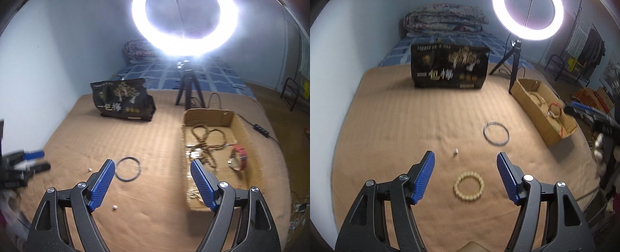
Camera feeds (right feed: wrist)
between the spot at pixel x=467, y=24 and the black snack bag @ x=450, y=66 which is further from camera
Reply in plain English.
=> Of the spot at pixel x=467, y=24 and the black snack bag @ x=450, y=66, the more distant from the viewpoint is the spot at pixel x=467, y=24.
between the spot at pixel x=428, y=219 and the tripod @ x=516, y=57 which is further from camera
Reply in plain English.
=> Of the spot at pixel x=428, y=219 and the tripod @ x=516, y=57, the more distant from the viewpoint is the tripod @ x=516, y=57.
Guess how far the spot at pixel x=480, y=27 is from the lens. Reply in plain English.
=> Measured from the camera, the spot at pixel x=480, y=27 is 83.0 centimeters away.
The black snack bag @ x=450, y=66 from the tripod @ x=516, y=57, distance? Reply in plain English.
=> A string stretched from the black snack bag @ x=450, y=66 to the tripod @ x=516, y=57 would measure 23.8 centimeters.
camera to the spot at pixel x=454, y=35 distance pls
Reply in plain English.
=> The range from the camera to the spot at pixel x=454, y=35 is 86.1 centimeters.
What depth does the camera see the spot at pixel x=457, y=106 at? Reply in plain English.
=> In this image, the depth of the spot at pixel x=457, y=106 is roughly 34.3 centimeters.
